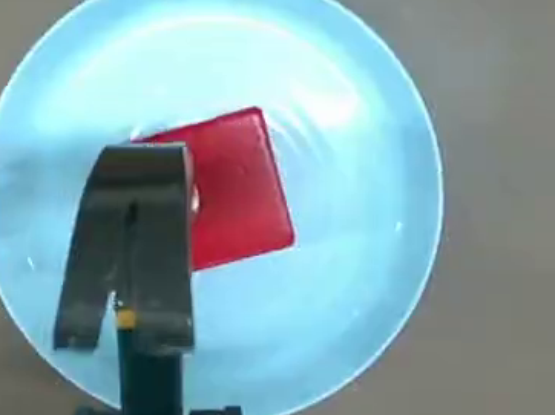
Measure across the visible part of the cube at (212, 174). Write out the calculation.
Actual span ≈ 4.9 cm
Edge pixels: (198, 123), (236, 261)
Apparent span = √((236 − 198)² + (261 − 123)²) = 143 px
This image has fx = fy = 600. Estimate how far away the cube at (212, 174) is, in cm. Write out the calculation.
Depth = focal length × actual span ÷ apparent span = 600 × 4.9 ÷ 143 = 20.6 cm
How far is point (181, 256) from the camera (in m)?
0.117
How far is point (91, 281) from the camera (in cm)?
11.2
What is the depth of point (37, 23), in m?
0.245
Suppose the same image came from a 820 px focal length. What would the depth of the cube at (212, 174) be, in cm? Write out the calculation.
Depth = focal length × actual span ÷ apparent span = 820 × 4.9 ÷ 143 = 28.1 cm
